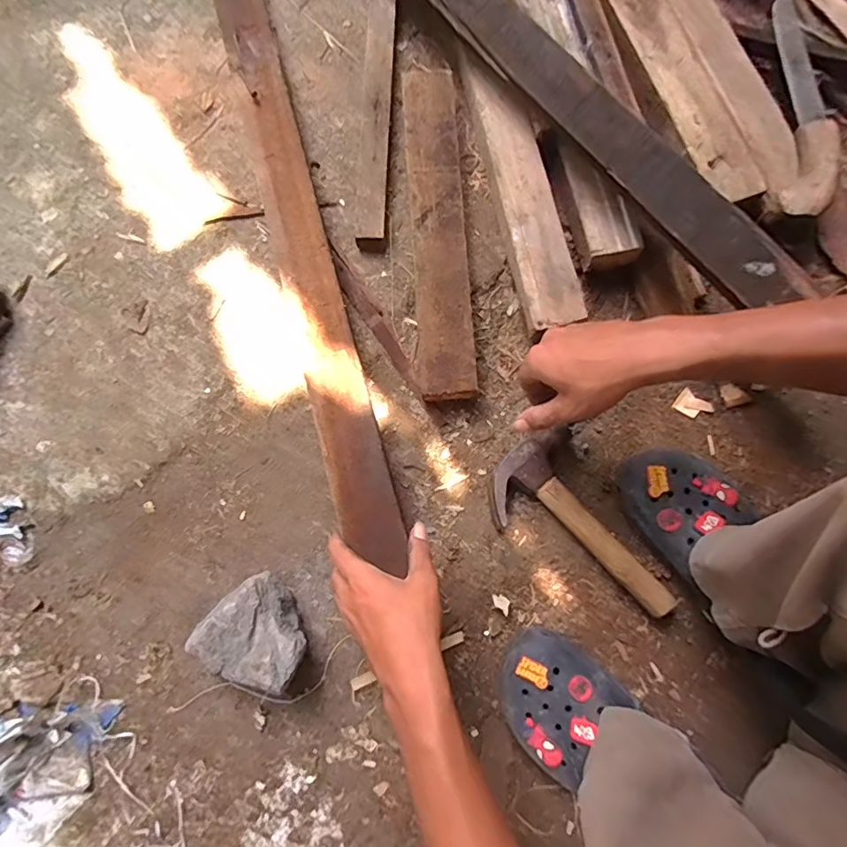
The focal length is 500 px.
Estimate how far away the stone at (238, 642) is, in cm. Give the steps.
Edges: (288, 588), (212, 674)
Actual size parallel to the image plane ≈ 10.9 cm
Apparent size = √((288 - 212)² + (674 - 588)²) = 115 px
Depth = focal length · actual size / apparent size = 500 · 10.9 / 115 = 47.4 cm
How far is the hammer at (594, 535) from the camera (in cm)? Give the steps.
Edges: (538, 432), (657, 619)
Actual size parallel to the image plane ≈ 22.7 cm
Apparent size = √((657 - 538)² + (619 - 432)²) = 222 px
Depth = focal length · actual size / apparent size = 500 · 22.7 / 222 = 51.1 cm
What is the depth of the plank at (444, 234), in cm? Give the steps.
Edges: (423, 68), (448, 400)
Actual size parallel to the image plane ≈ 38.1 cm
Apparent size = √((448 - 423)² + (400 - 68)²) = 333 px
Depth = focal length · actual size / apparent size = 500 · 38.1 / 333 = 57.2 cm
